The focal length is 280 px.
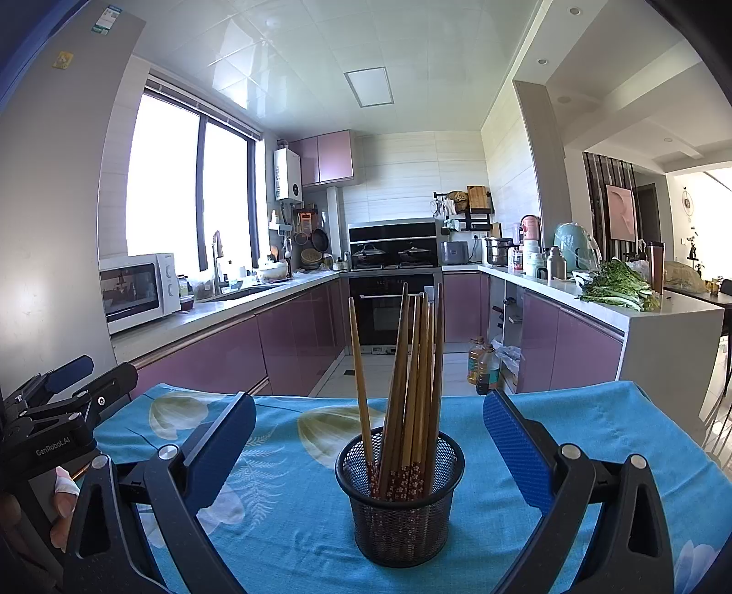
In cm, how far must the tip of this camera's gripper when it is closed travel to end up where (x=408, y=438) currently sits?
9.2

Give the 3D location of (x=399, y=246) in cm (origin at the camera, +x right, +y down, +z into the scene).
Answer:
(29.6, -66.1, 261.5)

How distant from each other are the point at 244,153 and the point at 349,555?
277.6 centimetres

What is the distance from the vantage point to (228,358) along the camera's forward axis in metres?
0.969

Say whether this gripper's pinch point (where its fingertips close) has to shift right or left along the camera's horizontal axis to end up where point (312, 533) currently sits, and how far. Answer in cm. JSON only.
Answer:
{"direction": "left", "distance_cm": 5.2}

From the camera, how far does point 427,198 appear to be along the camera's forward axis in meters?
2.703

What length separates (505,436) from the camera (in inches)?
3.53

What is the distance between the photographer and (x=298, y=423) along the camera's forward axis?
1.205 feet

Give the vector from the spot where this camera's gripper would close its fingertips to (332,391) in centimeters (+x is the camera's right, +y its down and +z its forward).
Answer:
(-25.2, 50.2, 182.0)

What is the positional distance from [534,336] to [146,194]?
216.7 cm

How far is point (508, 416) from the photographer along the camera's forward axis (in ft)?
0.293

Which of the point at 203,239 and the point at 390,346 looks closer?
the point at 203,239

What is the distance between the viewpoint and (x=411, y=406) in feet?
0.678

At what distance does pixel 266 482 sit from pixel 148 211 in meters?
1.633

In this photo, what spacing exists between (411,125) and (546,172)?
5.224ft

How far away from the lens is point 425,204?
8.922ft

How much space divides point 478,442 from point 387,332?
2259 mm

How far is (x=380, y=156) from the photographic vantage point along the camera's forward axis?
2.678m

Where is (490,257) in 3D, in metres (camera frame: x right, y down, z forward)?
(0.977, -0.473, 2.059)

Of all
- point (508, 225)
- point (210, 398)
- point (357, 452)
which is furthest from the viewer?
point (508, 225)

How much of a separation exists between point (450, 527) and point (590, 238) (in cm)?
174.9

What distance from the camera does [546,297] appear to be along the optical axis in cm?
96.9

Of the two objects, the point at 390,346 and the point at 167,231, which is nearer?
the point at 167,231

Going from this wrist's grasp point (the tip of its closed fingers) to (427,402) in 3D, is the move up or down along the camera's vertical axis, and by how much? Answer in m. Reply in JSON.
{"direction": "down", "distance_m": 0.030}

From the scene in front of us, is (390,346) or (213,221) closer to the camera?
(213,221)

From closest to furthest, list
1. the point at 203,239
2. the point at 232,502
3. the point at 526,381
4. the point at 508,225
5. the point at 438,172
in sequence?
the point at 232,502
the point at 526,381
the point at 203,239
the point at 508,225
the point at 438,172

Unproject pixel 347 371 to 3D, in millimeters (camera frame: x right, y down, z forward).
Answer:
(-173, 456, 2283)
